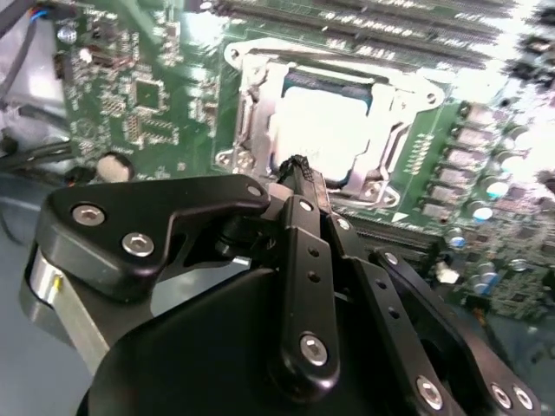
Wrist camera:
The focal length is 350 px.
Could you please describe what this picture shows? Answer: A black mechanical gripper reaches over a green computer motherboard, near a shiny square processor held in a metal frame.
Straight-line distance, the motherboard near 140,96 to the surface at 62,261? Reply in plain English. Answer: The distance is about 139 millimetres.
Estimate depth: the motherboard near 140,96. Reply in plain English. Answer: The depth is 185 millimetres.
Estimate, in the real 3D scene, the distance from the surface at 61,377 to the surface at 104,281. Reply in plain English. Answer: Around 113 millimetres.
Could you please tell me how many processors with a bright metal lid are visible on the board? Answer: One
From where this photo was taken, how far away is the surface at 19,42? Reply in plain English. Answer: I'd estimate 196 millimetres.
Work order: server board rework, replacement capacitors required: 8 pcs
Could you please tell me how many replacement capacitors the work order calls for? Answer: 8 pcs
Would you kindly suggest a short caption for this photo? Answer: Robotic gripper over a green circuit board
